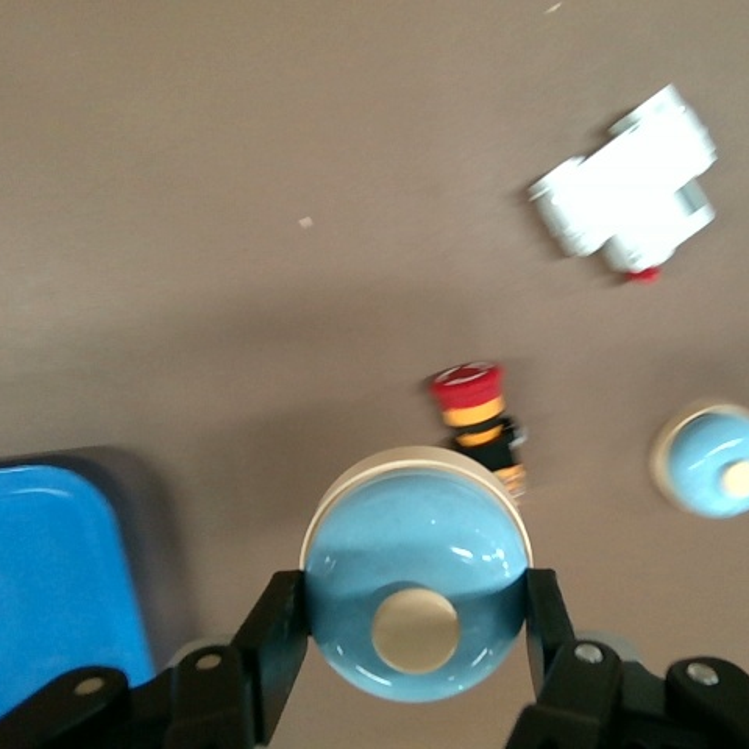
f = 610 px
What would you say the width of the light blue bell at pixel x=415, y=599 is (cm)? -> Best guess: 5 cm.
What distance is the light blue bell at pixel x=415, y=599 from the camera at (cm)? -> Depth: 14 cm.
